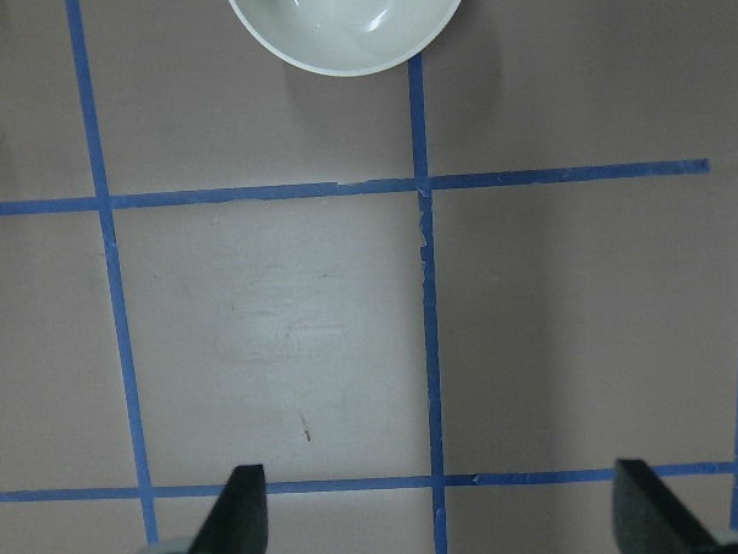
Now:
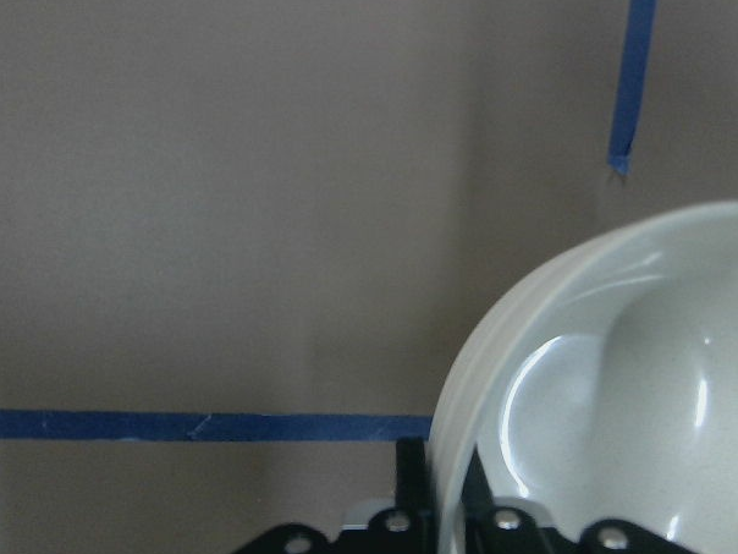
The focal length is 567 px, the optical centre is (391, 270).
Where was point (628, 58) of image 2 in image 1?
out of view
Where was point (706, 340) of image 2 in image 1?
out of view
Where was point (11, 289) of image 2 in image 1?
[481, 119]
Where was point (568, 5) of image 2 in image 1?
out of view
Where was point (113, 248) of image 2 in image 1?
[522, 95]
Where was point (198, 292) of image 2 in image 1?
[560, 111]
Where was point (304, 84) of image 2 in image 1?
[603, 4]
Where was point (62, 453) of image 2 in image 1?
[504, 194]
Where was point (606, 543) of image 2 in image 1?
on the gripper
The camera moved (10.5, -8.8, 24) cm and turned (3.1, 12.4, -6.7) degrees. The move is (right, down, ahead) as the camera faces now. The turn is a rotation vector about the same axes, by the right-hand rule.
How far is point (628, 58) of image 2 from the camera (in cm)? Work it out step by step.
Same point in image 1: out of view, so can't triangulate
Estimated depth ≈ 19.7 cm
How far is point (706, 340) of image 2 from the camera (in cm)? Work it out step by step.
Same point in image 1: out of view, so can't triangulate
Estimated depth ≈ 19.9 cm
